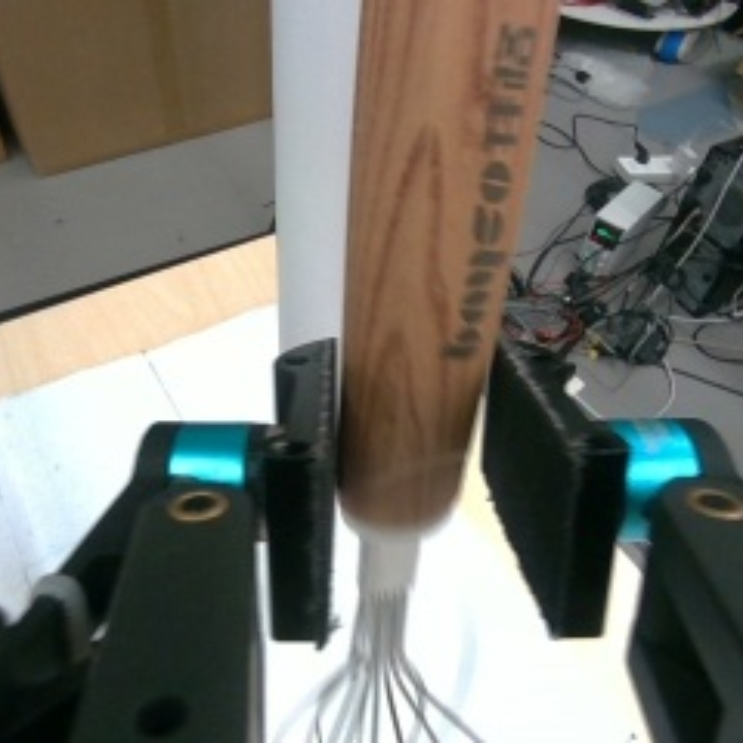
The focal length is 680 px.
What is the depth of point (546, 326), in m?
1.44
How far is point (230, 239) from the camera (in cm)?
162.5
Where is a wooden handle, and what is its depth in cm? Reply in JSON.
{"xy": [456, 54], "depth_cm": 7.3}
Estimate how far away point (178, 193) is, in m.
1.72
